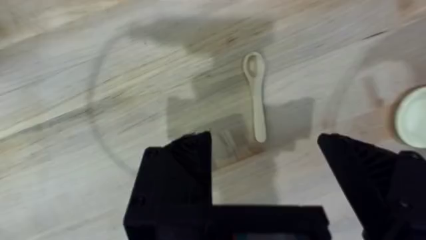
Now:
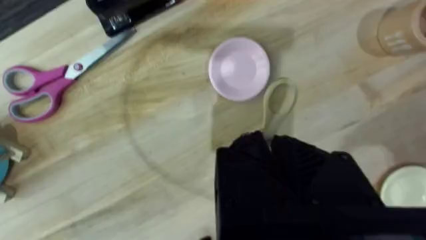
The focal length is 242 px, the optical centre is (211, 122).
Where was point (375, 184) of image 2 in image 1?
[391, 106]
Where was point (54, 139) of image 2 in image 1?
[16, 11]
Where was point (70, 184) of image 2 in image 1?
[36, 76]
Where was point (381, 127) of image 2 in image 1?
[408, 40]
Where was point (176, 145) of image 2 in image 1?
[177, 37]
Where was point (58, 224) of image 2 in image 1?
[17, 127]
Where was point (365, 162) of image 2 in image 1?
[384, 80]
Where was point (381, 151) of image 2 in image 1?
[403, 68]
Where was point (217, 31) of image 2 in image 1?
out of view
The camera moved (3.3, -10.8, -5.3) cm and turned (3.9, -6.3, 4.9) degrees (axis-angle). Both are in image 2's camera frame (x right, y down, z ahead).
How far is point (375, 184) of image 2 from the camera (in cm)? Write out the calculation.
Same point in image 1: (391, 106)
Lens distortion: small
With the camera's turn undone = (391, 106) rotated by (-3.9, 6.3, -4.9) degrees = (434, 104)
Shift in y = 104 − 184 = -80 px
Pixels from centre = 104 − 122 = -18 px
Depth = (focal length × move down − pixels from centre × move ahead) ÷ shift = (242 × (-10.8) − (-18) × (-5.3)) ÷ (-80) = (-2613.6 − 95.4) ÷ (-80) = -2709 ÷ (-80) = 33.9 cm
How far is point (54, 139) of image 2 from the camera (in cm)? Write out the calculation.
Same point in image 1: (16, 11)
Lens distortion: small
With the camera's turn undone = (16, 11) rotated by (-3.9, 6.3, -4.9) degrees = (54, 52)
Shift in y = 52 − 139 = -87 px
Pixels from centre = 52 − 122 = -70 px
Depth = (focal length × move down − pixels from centre × move ahead) ÷ shift = (242 × (-10.8) − (-70) × (-5.3)) ÷ (-87) = (-2613.6 − 371) ÷ (-87) = -2984.6 ÷ (-87) = 34.3 cm
